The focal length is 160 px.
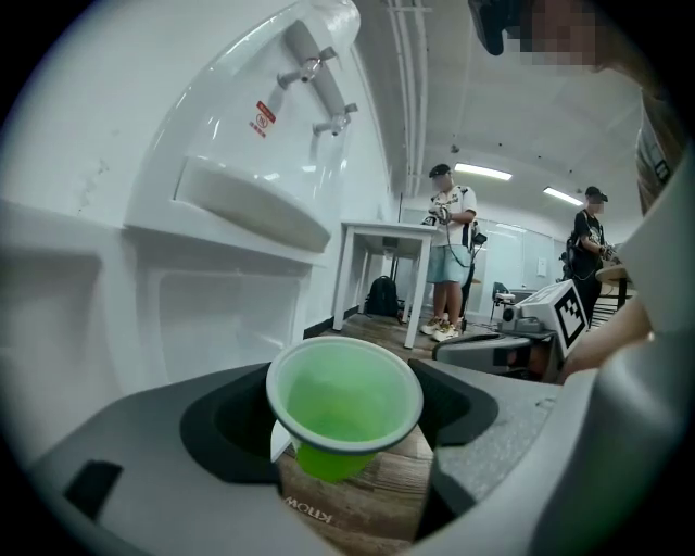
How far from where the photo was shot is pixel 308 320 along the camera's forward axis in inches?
33.84

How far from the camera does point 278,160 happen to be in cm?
18.4

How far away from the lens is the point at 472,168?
8.107ft

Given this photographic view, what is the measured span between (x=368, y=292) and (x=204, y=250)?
2054 mm

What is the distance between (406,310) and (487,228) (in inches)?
148.88

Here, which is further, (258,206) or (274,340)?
(274,340)

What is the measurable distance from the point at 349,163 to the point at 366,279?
1.27 metres

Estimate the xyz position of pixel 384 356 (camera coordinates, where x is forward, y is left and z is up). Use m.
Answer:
(0.105, -0.027, -0.054)

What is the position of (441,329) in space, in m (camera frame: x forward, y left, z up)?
(1.208, -0.783, -0.416)

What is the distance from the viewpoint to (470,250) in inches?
45.14

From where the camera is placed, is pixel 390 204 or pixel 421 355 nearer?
pixel 421 355

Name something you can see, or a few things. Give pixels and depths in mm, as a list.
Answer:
- cup (345, 405): 108 mm

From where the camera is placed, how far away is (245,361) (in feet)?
1.13

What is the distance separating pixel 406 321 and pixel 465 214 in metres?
1.17

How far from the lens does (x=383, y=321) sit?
1.63m

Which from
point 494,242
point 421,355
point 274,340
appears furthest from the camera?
point 494,242

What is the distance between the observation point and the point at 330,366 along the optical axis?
109 mm

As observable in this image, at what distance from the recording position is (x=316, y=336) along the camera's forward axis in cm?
95.3
